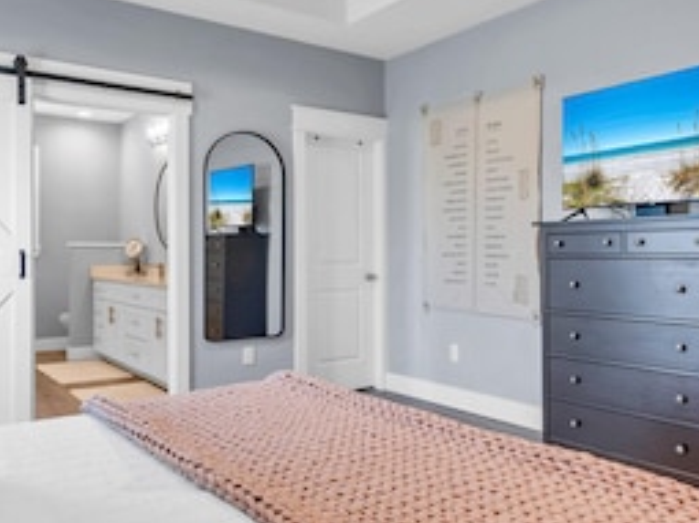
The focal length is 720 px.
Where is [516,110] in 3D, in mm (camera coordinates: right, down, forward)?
(1022, -912, 4194)

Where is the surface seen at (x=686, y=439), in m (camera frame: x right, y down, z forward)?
(1.37, 0.71, 2.79)

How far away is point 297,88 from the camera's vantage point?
193 inches

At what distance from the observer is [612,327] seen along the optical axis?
310 cm

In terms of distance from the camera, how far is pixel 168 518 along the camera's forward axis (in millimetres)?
1392

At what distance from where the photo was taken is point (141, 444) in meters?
1.89

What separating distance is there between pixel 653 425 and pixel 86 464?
224 centimetres

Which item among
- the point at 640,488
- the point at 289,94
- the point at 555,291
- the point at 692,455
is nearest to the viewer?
the point at 640,488

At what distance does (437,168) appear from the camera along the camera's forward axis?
4.81m

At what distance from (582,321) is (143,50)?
2.93m

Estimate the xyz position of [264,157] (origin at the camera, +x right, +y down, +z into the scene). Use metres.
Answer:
(-0.54, -0.70, 4.81)

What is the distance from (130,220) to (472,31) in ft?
14.1

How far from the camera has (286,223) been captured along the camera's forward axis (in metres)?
4.90

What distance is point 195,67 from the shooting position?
4477 millimetres

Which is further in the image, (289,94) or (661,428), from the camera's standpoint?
(289,94)

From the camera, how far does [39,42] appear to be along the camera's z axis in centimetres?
398

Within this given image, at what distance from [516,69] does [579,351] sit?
1.86 meters

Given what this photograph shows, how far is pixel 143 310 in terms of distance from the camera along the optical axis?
560 cm

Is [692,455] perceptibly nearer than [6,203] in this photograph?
Yes

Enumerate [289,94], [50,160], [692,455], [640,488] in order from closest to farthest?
1. [640,488]
2. [692,455]
3. [289,94]
4. [50,160]

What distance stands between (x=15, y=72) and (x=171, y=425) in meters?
2.69

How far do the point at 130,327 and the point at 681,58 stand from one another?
178 inches

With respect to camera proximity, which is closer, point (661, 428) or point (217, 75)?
point (661, 428)
